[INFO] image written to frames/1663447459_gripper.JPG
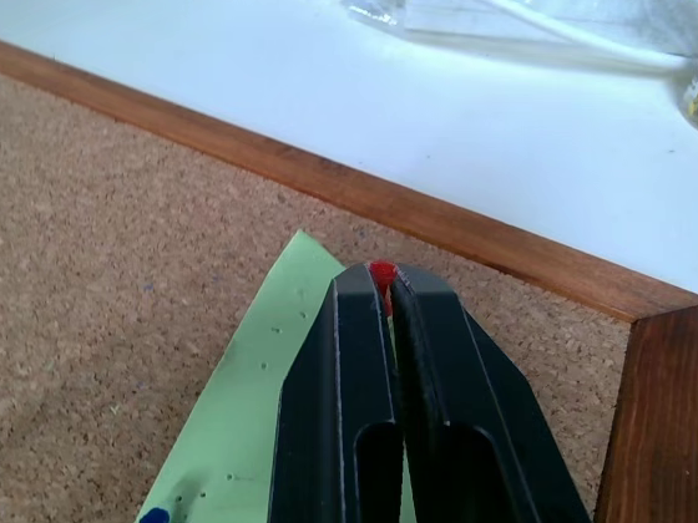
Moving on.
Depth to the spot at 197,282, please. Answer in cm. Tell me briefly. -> Maybe 13.6 centimeters.
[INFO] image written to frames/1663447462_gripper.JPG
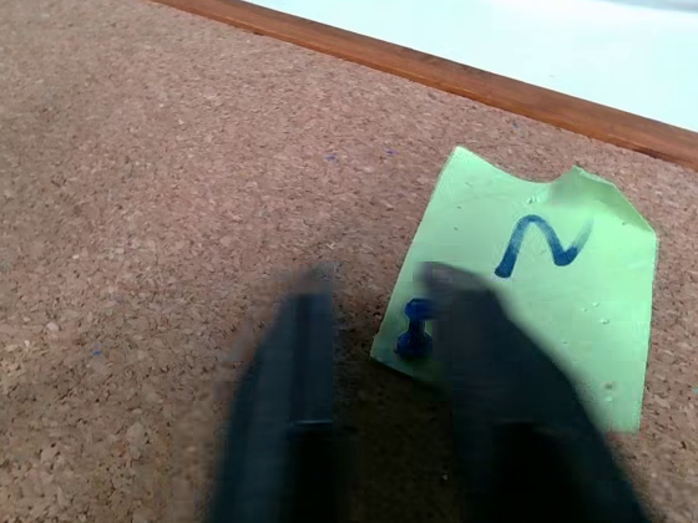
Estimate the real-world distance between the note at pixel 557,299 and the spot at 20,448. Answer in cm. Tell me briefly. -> 11.4 centimeters or so.
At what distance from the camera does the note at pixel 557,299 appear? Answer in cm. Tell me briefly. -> Around 11.5 centimeters.
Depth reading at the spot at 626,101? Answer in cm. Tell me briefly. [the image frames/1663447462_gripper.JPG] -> The spot at 626,101 sits about 18.9 centimeters away.
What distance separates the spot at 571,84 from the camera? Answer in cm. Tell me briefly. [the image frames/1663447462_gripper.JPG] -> Maybe 19.7 centimeters.
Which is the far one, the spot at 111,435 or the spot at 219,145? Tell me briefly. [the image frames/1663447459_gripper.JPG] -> It would be the spot at 219,145.
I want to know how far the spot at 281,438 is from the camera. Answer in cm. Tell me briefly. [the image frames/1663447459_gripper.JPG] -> Depth: 6.2 centimeters.
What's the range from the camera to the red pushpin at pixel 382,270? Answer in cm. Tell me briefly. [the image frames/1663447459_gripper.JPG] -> Depth: 10.1 centimeters.
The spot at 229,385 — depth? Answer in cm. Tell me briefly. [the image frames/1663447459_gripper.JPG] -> The camera is 11.6 centimeters from the spot at 229,385.
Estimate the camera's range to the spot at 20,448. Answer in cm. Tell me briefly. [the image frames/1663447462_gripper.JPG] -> Looks like 8.6 centimeters.
